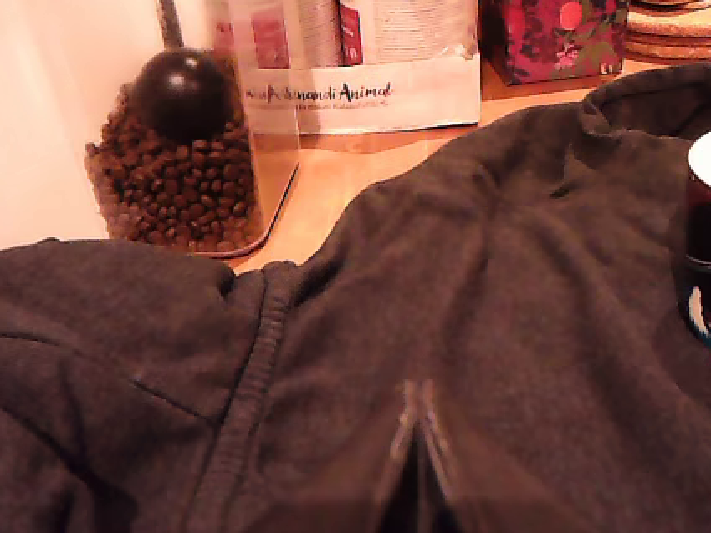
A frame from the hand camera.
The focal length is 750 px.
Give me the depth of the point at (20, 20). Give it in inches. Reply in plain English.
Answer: Looking through the camera, the point at (20, 20) is about 13.8 in away.
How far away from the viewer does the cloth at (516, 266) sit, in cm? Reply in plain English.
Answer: In this image, the depth of the cloth at (516, 266) is roughly 37.9 cm.
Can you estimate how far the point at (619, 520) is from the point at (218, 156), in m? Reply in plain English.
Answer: Measured point to point, the point at (218, 156) and the point at (619, 520) are 0.264 m apart.
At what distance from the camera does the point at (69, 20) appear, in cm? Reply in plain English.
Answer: Along the camera's viewing axis, the point at (69, 20) is 36.4 cm out.
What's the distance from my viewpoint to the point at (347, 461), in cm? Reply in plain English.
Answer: The point at (347, 461) appears at a camera distance of 9.9 cm.
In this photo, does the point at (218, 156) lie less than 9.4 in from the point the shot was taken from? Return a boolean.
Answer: false
